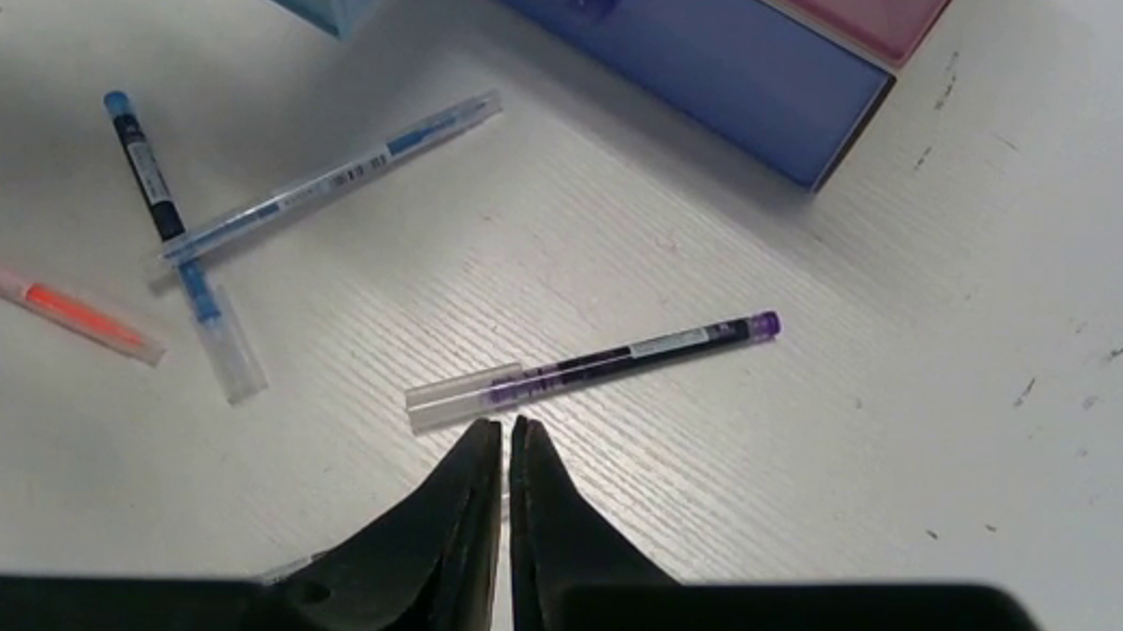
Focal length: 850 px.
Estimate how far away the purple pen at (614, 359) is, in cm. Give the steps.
Physical span ~ 14.0 cm
Endpoints: (410, 412), (778, 317)
Span in the image = sqrt((778 - 410)**2 + (412 - 317)**2) = 380 px
Distance = focal length * physical span / span in the image = 850 * 14.0 / 380 = 31.3 cm
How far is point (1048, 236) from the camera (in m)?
0.34
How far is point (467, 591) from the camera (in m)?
0.08
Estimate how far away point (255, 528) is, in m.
0.29
